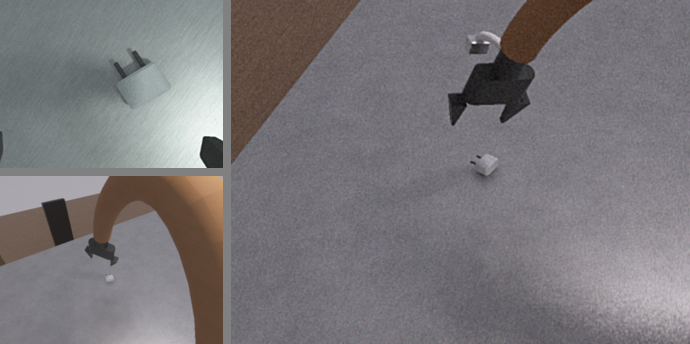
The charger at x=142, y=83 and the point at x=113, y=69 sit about 1.4 inches from each other.
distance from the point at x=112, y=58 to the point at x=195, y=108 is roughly 3.2 inches
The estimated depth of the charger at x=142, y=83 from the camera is 8.8 inches.
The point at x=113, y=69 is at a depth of 9.7 inches.
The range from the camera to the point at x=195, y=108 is 9.5 inches.
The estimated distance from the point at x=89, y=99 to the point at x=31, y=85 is 2.4 inches.
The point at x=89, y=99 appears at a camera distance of 9.8 inches.
